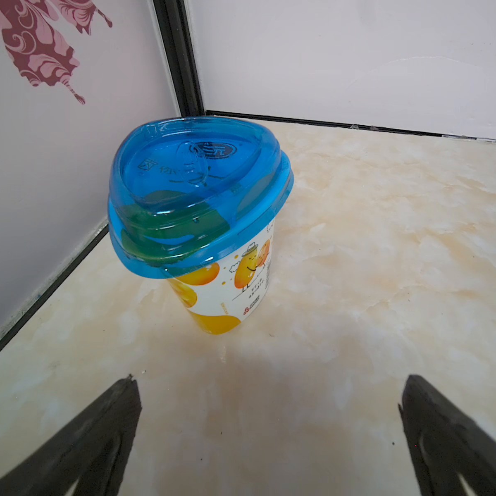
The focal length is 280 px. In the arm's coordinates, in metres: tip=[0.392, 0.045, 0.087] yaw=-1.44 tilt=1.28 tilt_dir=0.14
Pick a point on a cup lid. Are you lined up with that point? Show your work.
Cup lid: pixel (195, 189)
Going straight down, the gripper lands at: (269, 448)
Error right in the image ≈ -0.028 m
Error up in the image ≈ 0.065 m
Image right, in the arm's axes = (cos(yaw), sin(yaw)) = (cos(-1.44), sin(-1.44)) = (0.130, -0.991)
Image up, in the arm's axes = (-sin(yaw), cos(yaw)) = (0.991, 0.130)
Move = error right × image right + error up × image up = -0.028 × (0.130, -0.991) + 0.065 × (0.991, 0.130) = (0.061, 0.036) m
Target = tip + move = (0.392, 0.045) + (0.061, 0.036) = (0.453, 0.081) m
Distance to move = √(0.061² + 0.036²) = 0.071 m
Lined up (within 0.02 m)? 0.071 ≥ 0.02, so no
